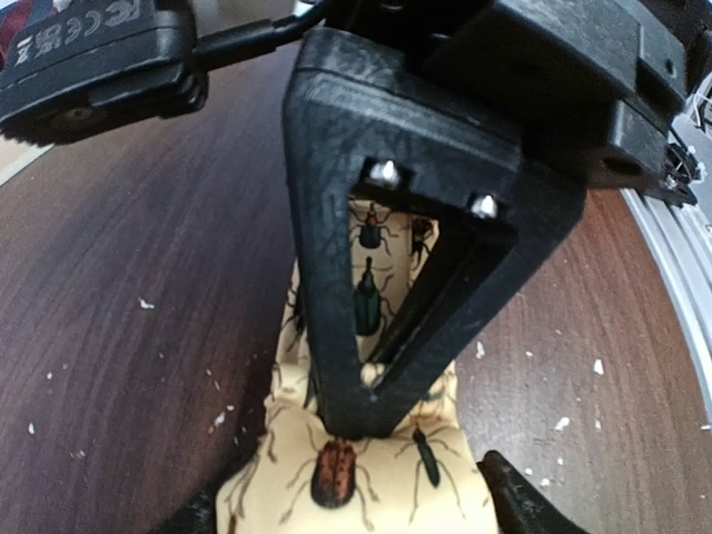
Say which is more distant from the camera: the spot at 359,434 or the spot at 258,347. The spot at 258,347 is the farther one.
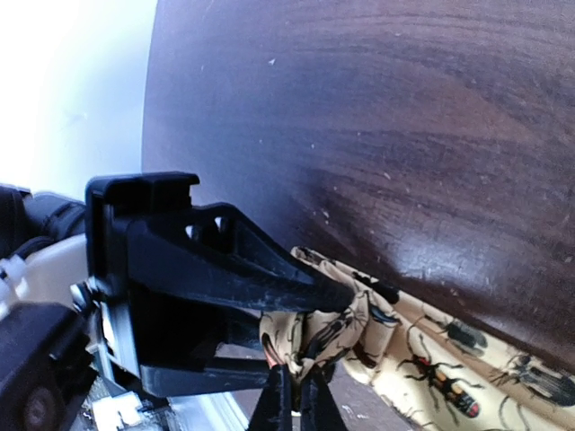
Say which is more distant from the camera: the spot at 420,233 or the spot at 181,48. The spot at 181,48 is the farther one.
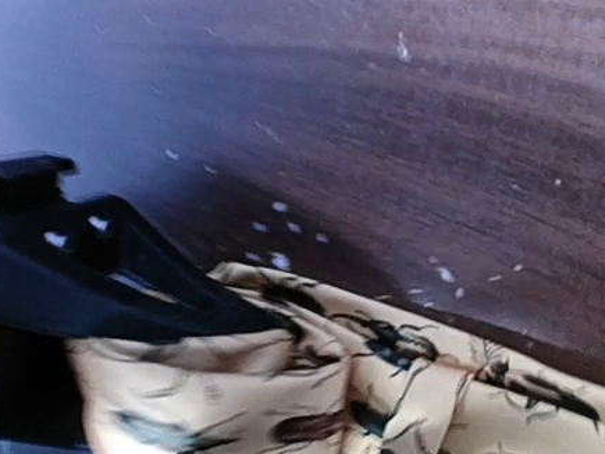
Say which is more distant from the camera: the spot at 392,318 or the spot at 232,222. The spot at 232,222 is the farther one.
